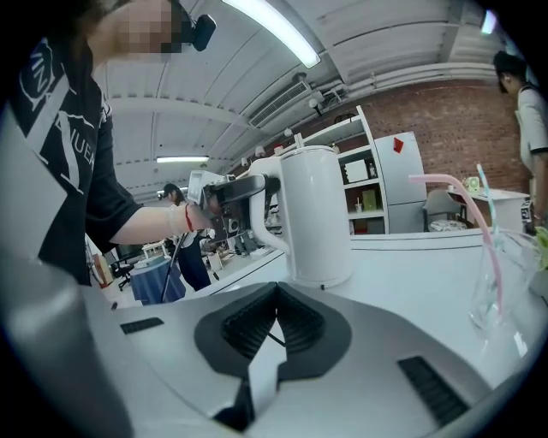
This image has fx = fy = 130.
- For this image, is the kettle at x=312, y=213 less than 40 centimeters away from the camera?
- yes
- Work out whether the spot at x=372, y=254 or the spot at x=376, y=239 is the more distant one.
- the spot at x=376, y=239
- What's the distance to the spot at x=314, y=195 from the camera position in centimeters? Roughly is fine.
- 21 centimeters
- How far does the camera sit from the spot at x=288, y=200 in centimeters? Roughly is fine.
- 23 centimeters
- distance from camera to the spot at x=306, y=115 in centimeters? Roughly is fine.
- 202 centimeters
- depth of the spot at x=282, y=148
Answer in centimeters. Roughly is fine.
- 213 centimeters
